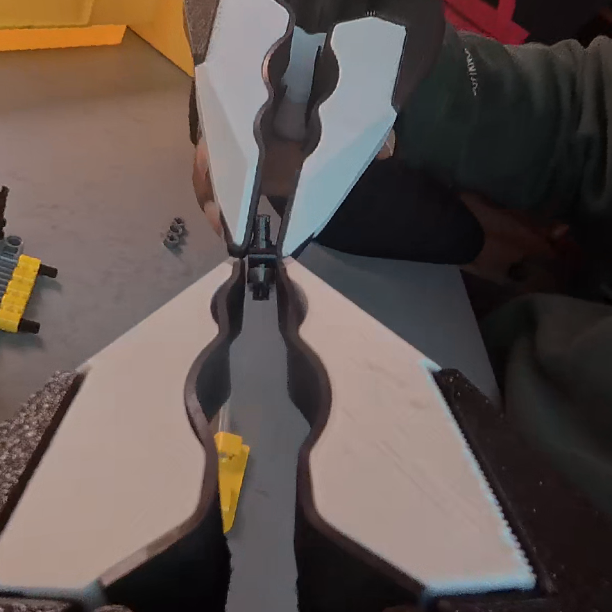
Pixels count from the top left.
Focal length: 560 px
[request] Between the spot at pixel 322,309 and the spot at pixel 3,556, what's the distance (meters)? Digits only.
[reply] 0.070
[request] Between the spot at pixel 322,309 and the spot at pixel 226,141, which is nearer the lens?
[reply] spot at pixel 322,309
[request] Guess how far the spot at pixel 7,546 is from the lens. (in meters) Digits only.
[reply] 0.064
